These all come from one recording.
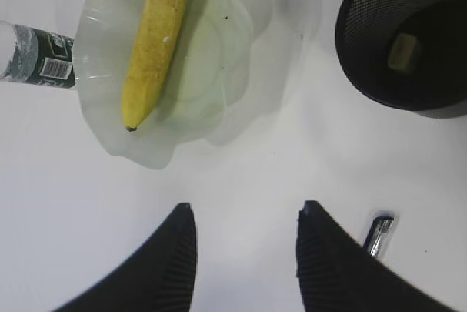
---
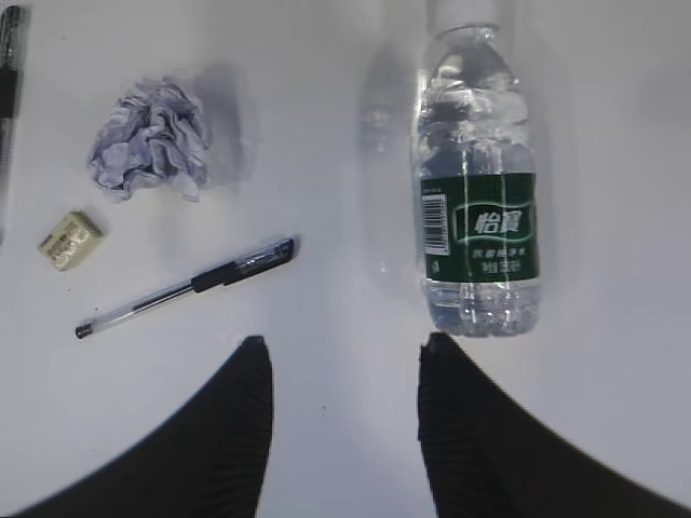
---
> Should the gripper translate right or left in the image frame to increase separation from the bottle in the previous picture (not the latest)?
right
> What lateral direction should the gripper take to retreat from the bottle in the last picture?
left
